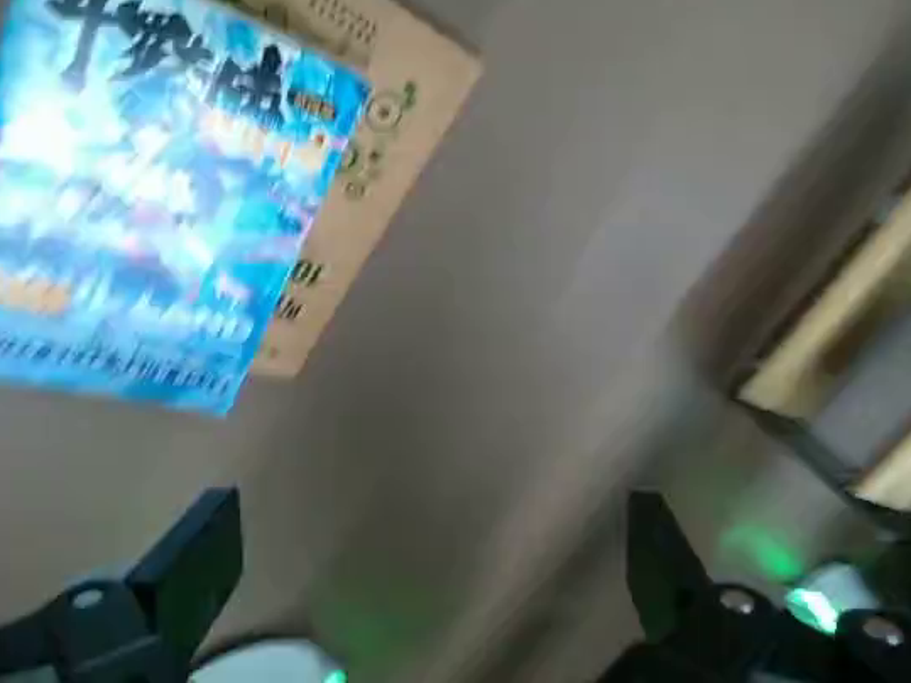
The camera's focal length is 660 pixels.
### How much does the wrist need to advance for the fingertips to be even with the book located at column 159, row 142, in meters? Digits only.
0.150

### Lining up with the book located at column 159, row 142 — what's the left/right and up/down move for the gripper, in meters? Digits only. Count right and up as positive.
(-0.136, 0.097)

